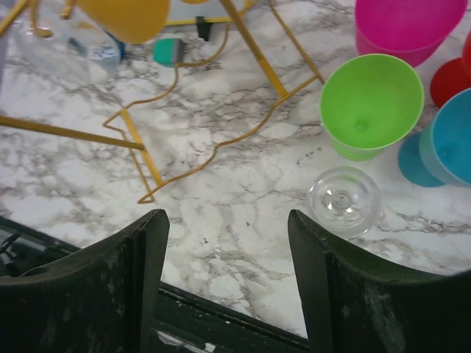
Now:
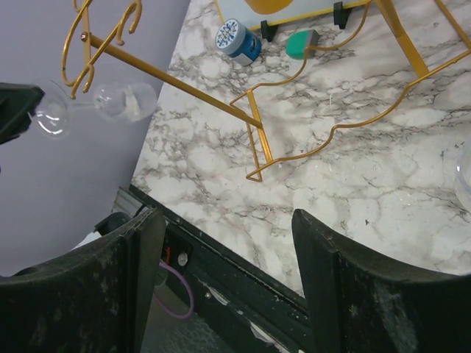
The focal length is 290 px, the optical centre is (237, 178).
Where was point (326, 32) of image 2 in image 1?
[191, 41]
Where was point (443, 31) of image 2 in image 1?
[290, 55]
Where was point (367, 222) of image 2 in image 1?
[248, 224]
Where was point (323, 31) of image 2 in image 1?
[188, 39]
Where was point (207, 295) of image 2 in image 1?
hidden
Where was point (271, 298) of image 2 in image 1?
[174, 305]
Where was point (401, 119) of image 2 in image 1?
[265, 132]
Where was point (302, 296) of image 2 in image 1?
[202, 296]
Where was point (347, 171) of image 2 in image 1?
[226, 180]
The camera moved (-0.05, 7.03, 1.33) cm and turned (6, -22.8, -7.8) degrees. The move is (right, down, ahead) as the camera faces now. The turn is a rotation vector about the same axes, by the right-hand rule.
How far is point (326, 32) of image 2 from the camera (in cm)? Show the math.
Same point in image 1: (191, 41)
Lens distortion: small
Corrected for the turn = (191, 41) rotated by (-6, 22.8, 7.8) degrees = (324, 76)
Parallax in y = 76 - 32 = 44 px
Pixels from centre = 76 - 178 = -102 px
Depth = (focal length · move down - pixels from centre · move ahead) / parallax = (290 · 7.03 - (-102) · 1.33) / 44 = (2038.7 - (-135.66)) / 44 = 2174.36 / 44 = 49.4 cm
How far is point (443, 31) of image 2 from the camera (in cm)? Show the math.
Same point in image 1: (290, 55)
Lens distortion: small
Corrected for the turn = (290, 55) rotated by (-6, 22.8, 7.8) degrees = (439, 89)
Parallax in y = 89 - 31 = 58 px
Pixels from centre = 89 - 178 = -89 px
Depth = (focal length · move down - pixels from centre · move ahead) / parallax = (290 · 7.03 - (-89) · 1.33) / 58 = (2038.7 - (-118.37)) / 58 = 2157.07 / 58 = 37.2 cm
